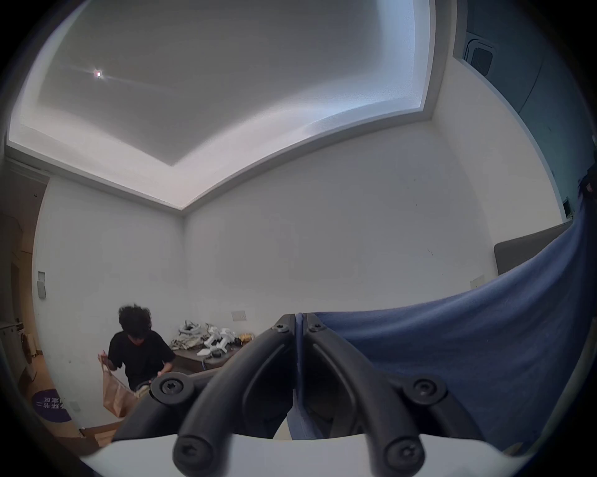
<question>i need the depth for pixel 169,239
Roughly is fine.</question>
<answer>About 6 feet</answer>
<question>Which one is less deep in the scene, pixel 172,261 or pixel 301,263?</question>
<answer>Pixel 301,263</answer>
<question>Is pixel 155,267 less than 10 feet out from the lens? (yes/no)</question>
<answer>Yes</answer>
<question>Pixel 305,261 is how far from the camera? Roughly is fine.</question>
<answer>About 5 feet</answer>
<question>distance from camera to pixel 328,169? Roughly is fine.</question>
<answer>About 5 feet</answer>
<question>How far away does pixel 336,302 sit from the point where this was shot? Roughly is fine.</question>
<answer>About 4 feet</answer>
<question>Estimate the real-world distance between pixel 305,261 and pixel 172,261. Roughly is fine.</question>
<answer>About 5 feet</answer>
